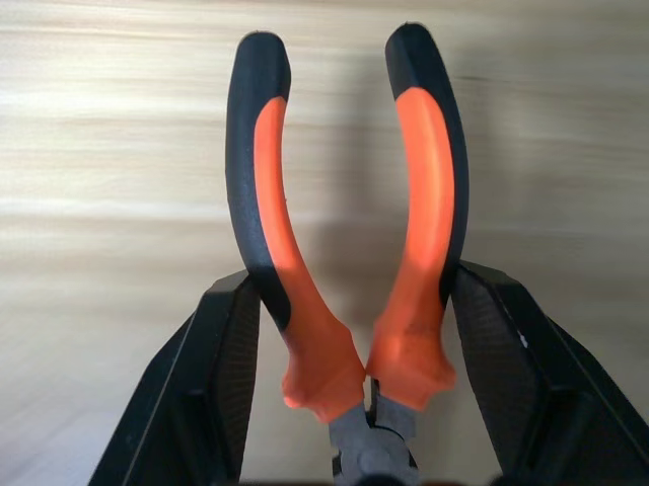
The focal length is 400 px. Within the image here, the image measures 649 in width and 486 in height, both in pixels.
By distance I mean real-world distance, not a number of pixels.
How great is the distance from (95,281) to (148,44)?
0.307 ft

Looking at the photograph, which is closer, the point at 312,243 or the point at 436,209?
the point at 436,209

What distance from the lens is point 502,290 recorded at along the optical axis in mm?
77

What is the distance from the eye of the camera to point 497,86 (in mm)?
151

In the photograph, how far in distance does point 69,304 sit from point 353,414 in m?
0.107

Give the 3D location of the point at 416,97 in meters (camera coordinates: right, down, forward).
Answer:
(0.022, -0.033, 0.090)

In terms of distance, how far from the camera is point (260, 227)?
0.278ft

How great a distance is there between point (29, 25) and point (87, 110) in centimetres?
4.5

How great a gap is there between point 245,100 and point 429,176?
0.144 feet

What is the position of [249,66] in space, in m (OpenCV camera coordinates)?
(-0.015, -0.039, 0.088)

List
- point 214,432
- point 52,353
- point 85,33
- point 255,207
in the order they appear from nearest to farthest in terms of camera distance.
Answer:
point 214,432 → point 255,207 → point 52,353 → point 85,33

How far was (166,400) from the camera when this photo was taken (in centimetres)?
6.1

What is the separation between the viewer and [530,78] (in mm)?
152

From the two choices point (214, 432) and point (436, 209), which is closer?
point (214, 432)

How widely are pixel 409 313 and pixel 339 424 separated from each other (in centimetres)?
2.9

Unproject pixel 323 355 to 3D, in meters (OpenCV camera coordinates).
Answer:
(0.001, 0.025, 0.087)

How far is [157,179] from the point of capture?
0.475 ft

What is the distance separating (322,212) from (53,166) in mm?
101

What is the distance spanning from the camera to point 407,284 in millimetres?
90

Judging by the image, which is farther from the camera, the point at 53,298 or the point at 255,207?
the point at 53,298

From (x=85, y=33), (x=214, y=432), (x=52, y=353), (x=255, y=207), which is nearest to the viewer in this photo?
(x=214, y=432)

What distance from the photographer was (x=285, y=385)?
9.0 centimetres

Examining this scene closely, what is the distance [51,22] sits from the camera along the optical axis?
156mm
